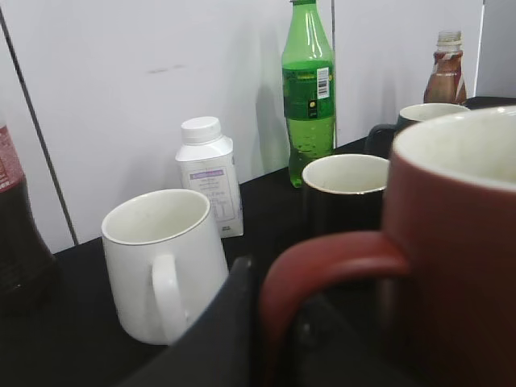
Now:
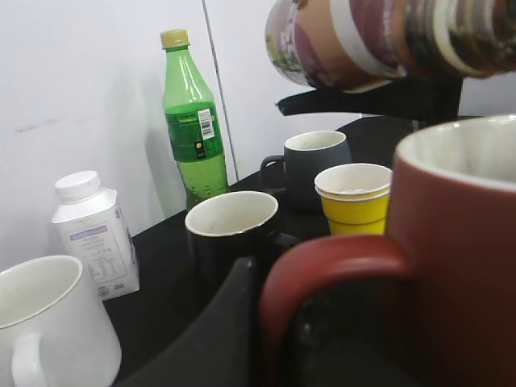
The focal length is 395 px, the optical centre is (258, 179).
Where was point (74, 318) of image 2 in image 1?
[201, 247]
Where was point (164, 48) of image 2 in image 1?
[291, 1]
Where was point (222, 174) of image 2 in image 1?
[330, 137]
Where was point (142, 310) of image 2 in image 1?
[247, 254]
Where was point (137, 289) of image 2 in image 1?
[241, 233]
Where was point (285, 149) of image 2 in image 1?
[400, 118]
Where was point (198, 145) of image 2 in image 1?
[312, 104]
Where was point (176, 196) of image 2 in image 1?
[277, 154]
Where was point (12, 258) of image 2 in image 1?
[133, 189]
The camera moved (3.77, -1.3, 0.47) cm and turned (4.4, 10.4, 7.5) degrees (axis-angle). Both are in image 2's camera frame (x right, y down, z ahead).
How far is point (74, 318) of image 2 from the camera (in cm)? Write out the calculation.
In image 1: (201, 247)
Lens distortion: small
With the camera's turn undone = (201, 247) rotated by (-4.4, -10.4, -7.5) degrees = (136, 295)
Parallax in x = 136 - 74 = 62 px
Pixels from centre = 136 - 258 = -122 px
Depth = (focal length * move right - pixels from centre * move ahead) / parallax = (395 * 3.77 - (-122) * 0.47) / 62 = (1489.15 - (-57.34)) / 62 = 1546.49 / 62 = 24.9 cm
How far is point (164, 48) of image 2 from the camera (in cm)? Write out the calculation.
In image 1: (291, 1)
Lens distortion: small
With the camera's turn undone = (291, 1) rotated by (-4.4, -10.4, -7.5) degrees = (198, 37)
Parallax in x = 198 - 164 = 34 px
Pixels from centre = 198 - 258 = -60 px
Depth = (focal length * move right - pixels from centre * move ahead) / parallax = (395 * 3.77 - (-60) * 0.47) / 34 = (1489.15 - (-28.2)) / 34 = 1517.35 / 34 = 44.6 cm
